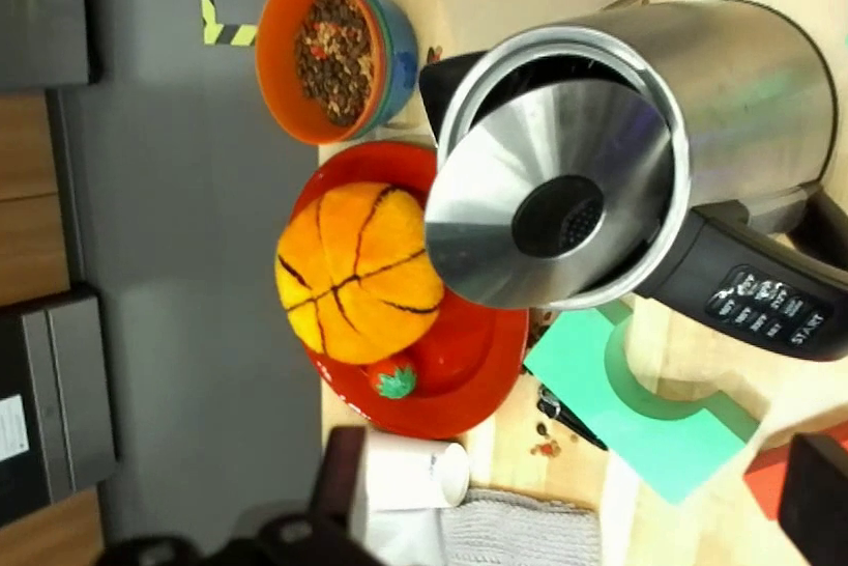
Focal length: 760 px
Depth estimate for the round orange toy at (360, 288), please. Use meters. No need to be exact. 0.56 m from the camera.
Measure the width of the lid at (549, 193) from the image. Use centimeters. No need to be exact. 10 cm, roughly.
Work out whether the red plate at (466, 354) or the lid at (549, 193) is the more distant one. It would be the red plate.
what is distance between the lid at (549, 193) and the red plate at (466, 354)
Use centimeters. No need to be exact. Estimated: 35 cm.
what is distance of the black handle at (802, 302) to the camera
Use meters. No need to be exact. It's about 0.31 m away.
